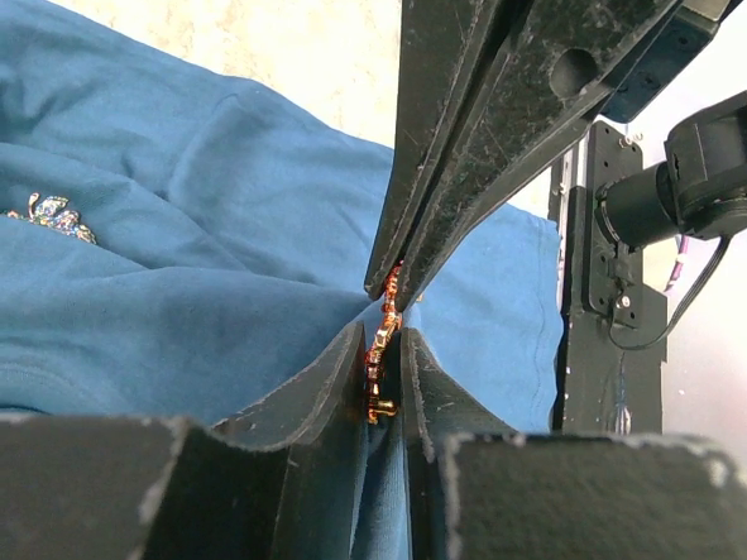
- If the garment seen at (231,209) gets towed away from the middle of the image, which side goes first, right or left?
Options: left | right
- left
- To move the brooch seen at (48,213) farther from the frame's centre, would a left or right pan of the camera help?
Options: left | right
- right
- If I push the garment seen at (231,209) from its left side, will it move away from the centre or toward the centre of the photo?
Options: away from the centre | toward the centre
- toward the centre
